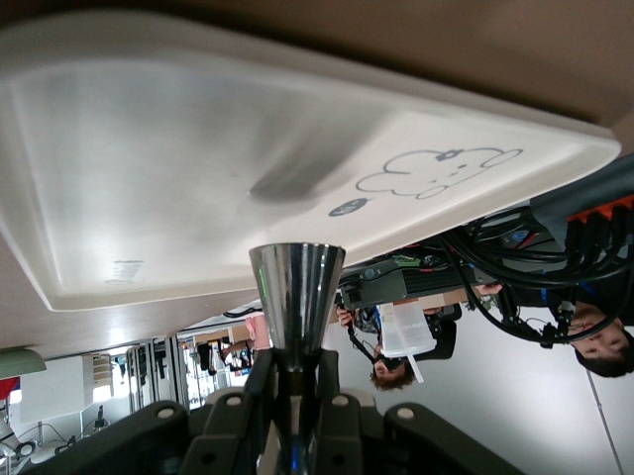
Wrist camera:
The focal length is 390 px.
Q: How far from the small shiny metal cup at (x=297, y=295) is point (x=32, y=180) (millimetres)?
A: 87
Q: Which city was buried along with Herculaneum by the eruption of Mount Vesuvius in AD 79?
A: The city of Pompeii was buried by that eruption.
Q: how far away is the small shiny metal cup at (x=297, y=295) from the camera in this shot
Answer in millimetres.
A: 139
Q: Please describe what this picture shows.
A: The picture, which appears upside down, shows a black gripper holding a shiny flared vessel beside a white tray bearing a cartoon drawing, with people, cables and a translucent container in the background.
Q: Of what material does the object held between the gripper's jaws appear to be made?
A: It appears to be made of polished metal.
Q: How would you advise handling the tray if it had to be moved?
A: It should be grasped firmly by opposite edges of its raised rim and kept level.
